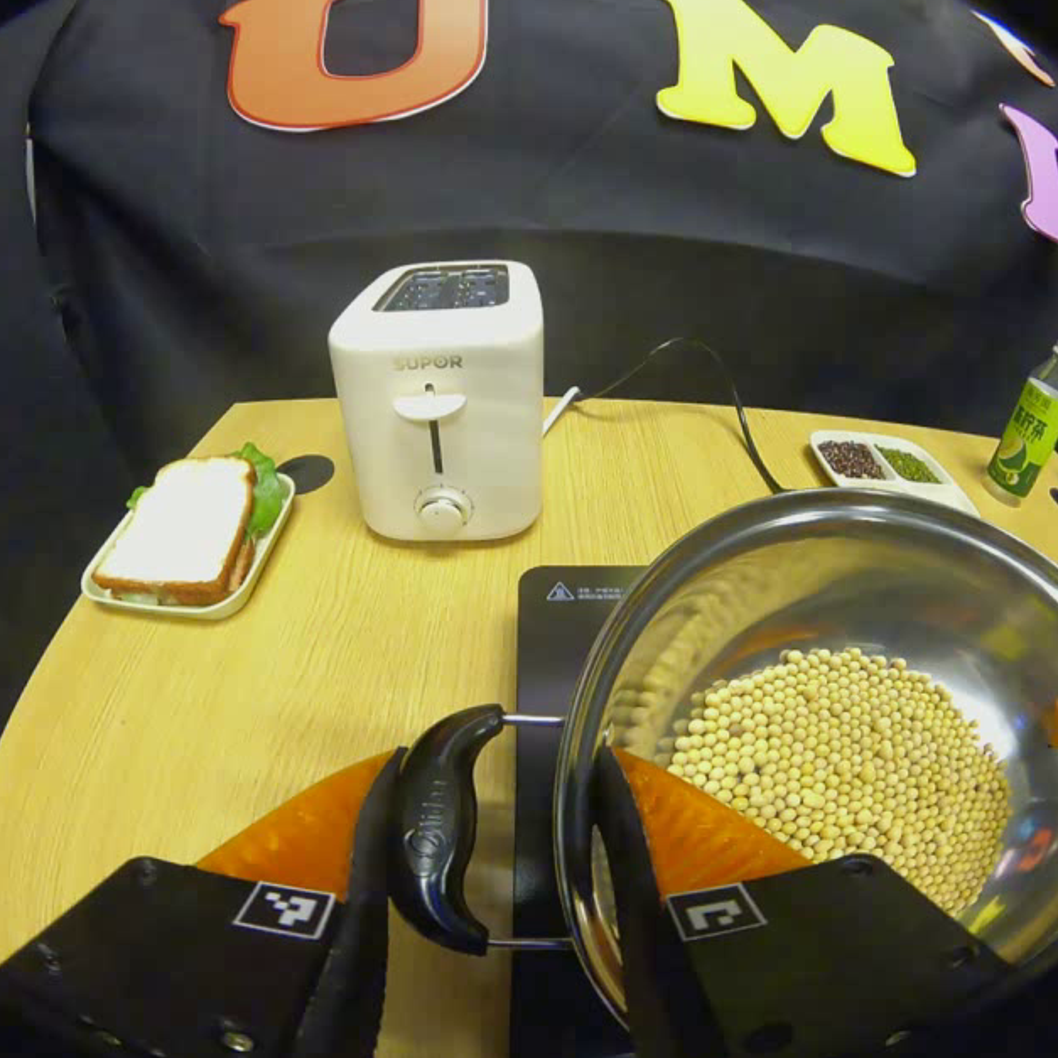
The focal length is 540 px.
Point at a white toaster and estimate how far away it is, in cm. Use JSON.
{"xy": [434, 343], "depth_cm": 24.9}
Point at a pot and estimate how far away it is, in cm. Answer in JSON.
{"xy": [825, 566], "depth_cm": 19.5}
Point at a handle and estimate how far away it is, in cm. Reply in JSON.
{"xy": [434, 785], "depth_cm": 11.6}
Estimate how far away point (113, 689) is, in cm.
23.5
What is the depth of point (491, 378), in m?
0.26
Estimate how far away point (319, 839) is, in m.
0.09
